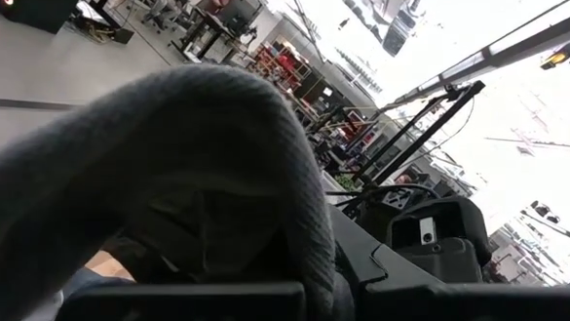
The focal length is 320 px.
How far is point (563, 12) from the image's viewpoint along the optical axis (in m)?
1.78

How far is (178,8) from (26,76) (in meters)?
3.27

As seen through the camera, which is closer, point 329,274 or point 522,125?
point 329,274

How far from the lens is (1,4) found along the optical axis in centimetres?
260.5

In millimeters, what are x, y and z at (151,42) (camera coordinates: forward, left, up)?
(4971, 2090, 1844)

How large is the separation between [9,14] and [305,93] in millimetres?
3644

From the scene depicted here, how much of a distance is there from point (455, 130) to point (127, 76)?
448.1 centimetres

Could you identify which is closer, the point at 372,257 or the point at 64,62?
the point at 372,257

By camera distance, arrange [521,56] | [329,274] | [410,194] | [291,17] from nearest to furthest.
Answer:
1. [329,274]
2. [410,194]
3. [521,56]
4. [291,17]

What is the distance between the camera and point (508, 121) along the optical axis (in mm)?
4359

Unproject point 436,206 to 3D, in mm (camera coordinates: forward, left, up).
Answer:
(218, -106, -32)

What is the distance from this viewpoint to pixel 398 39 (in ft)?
15.65

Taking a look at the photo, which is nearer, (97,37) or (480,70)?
(480,70)

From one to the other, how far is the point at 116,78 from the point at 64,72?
26.33 inches

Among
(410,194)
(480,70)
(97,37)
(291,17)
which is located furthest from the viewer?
(291,17)

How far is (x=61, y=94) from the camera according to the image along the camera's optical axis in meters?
2.41

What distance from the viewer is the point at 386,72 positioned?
16.223 ft

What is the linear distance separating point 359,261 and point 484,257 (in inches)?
6.61

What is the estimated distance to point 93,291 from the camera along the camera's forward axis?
3.5cm

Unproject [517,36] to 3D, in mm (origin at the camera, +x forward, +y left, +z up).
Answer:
(2199, -1648, 875)

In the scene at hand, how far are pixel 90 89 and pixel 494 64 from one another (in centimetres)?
343.2

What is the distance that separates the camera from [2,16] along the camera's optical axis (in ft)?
8.60

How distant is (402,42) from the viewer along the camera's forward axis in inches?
186.92
